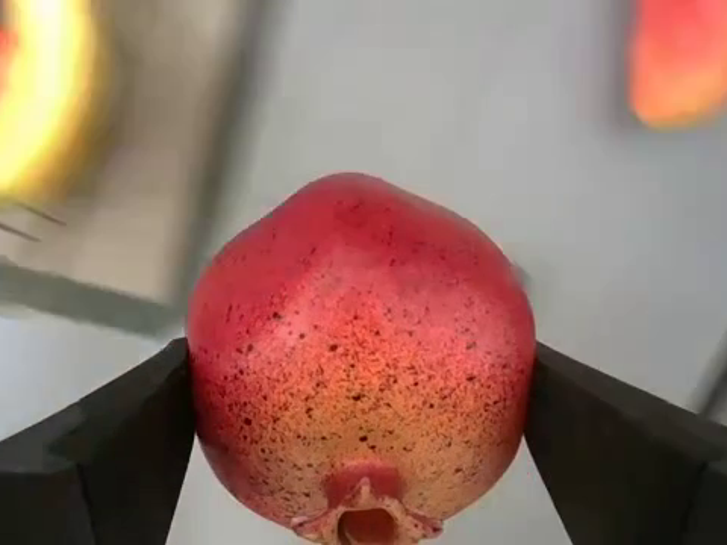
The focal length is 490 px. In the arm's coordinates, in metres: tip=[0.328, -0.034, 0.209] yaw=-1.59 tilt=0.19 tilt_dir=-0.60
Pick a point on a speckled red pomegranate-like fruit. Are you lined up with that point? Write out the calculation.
Speckled red pomegranate-like fruit: at (358, 356)
Spot straight below the gripper: (358, 362)
Gap right in the picture ~ -0.006 m
Gap up in the picture ~ 0.013 m
Picture right, in the arm's axes = (cos(yaw), sin(yaw)) = (cos(-1.59), sin(-1.59)) = (-0.019, -1.000)
Picture up, in the arm's axes = (-sin(yaw), cos(yaw)) = (1.000, -0.019)
Move = gap right * picture right + gap up * picture up = -0.006 * (-0.019, -1.000) + 0.013 * (1.000, -0.019) = (0.013, 0.006) m
New position = tip + move = (0.328, -0.034) + (0.013, 0.006) = (0.341, -0.028) m
Length of the move = sqrt(0.013**2 + 0.006**2) = 0.014 m
Lined up (within 0.02 m)? 0.014 < 0.02, so yes
